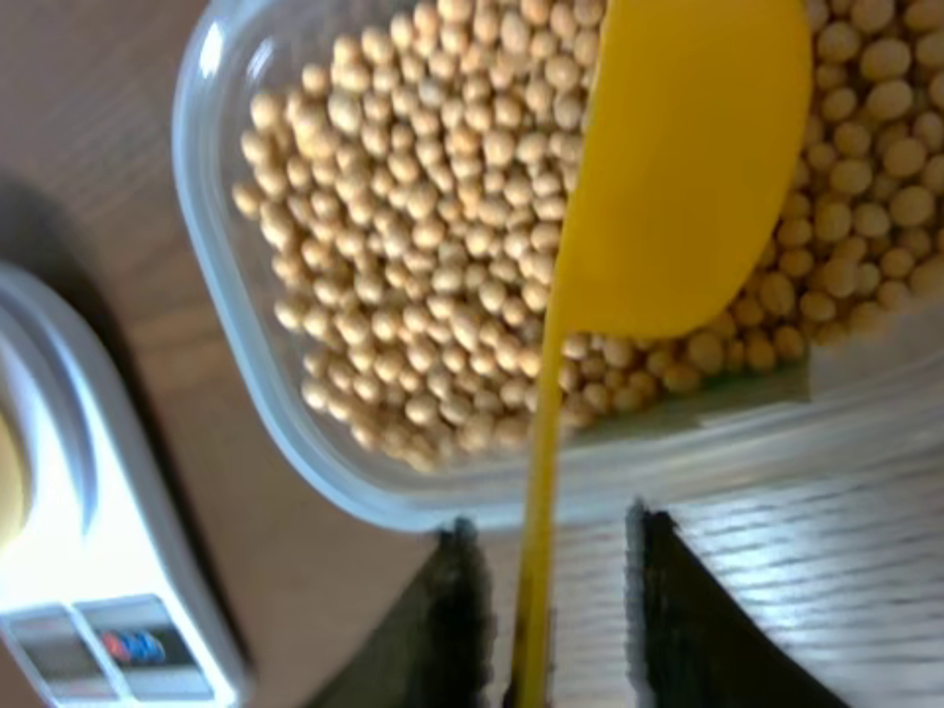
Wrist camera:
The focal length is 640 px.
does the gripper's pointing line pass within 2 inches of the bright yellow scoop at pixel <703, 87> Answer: No
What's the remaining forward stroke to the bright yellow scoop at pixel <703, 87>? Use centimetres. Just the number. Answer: 3.8
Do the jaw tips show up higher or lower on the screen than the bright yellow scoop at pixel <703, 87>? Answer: Lower
